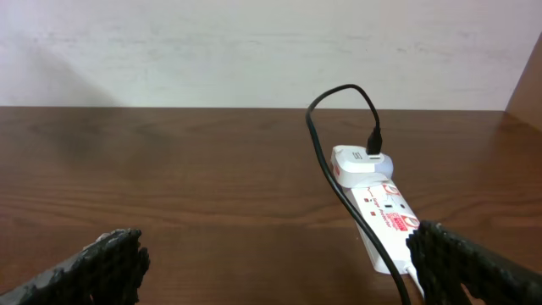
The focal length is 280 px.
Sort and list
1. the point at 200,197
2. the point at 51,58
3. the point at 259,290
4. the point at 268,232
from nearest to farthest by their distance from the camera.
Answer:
the point at 259,290, the point at 268,232, the point at 200,197, the point at 51,58

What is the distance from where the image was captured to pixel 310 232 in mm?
310

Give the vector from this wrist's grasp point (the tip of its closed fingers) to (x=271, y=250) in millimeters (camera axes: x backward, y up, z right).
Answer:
(-195, -70, 3)

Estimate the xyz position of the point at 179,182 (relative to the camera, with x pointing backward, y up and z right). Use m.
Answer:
(-0.383, -0.043, -0.124)

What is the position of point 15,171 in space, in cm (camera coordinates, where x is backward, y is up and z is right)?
(-39.7, -2.9, -36.9)

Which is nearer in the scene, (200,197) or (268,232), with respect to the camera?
(268,232)

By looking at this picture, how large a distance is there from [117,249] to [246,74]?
0.512 metres

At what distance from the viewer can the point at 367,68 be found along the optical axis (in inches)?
21.95

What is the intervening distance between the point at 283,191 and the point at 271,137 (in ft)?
0.479

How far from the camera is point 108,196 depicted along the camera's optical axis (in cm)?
35.6

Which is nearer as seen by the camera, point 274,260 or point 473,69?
point 274,260

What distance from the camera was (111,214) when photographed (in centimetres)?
32.9

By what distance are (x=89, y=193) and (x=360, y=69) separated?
51.8 cm

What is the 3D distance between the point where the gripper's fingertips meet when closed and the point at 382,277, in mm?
220

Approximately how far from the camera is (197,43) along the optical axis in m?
0.530

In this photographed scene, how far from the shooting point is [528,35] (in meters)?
0.526

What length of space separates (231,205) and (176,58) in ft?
1.142

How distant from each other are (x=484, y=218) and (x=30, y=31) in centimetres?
80.3

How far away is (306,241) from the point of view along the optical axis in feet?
0.984

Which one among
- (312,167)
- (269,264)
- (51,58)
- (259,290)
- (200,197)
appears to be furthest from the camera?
(51,58)

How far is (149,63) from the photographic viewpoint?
548mm

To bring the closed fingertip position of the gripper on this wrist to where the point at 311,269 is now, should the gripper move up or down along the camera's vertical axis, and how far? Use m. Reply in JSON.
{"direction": "down", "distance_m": 0.082}

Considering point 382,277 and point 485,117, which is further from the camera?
point 485,117

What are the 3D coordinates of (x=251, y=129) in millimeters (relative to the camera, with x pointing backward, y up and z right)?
(-520, 42, -31)

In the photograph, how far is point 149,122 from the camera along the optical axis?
0.537 meters

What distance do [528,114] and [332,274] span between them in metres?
0.581

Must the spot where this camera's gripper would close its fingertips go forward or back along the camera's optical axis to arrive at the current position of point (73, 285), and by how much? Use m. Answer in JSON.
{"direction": "back", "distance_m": 0.025}
